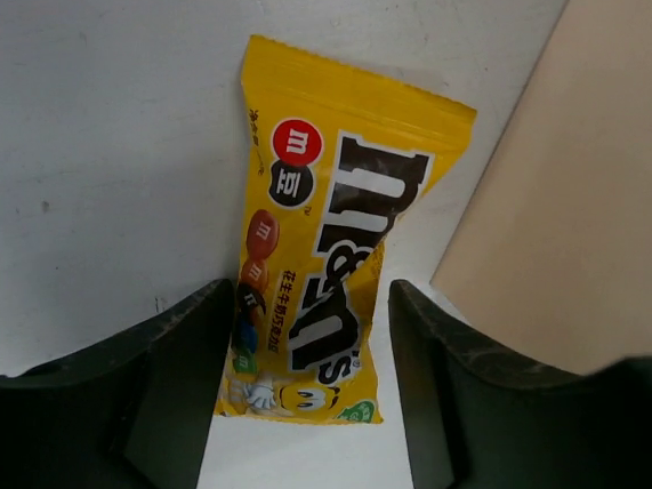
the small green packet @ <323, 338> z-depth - not visible
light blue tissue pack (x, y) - light blue tissue pack not visible
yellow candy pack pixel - <321, 257>
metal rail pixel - not in frame
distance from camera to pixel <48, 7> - 0.10 m
